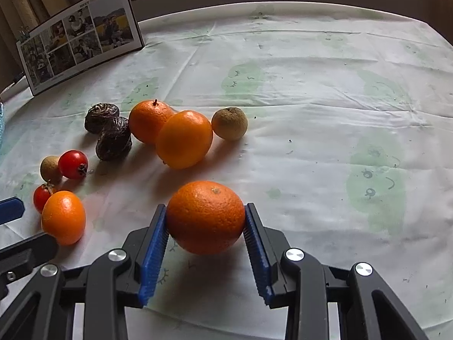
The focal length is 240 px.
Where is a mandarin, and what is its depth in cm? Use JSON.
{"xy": [206, 222], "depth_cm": 10.2}
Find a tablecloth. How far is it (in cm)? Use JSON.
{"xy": [323, 81], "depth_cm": 21.0}
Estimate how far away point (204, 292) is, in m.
0.111
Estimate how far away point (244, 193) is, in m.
0.148
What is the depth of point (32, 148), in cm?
26.5
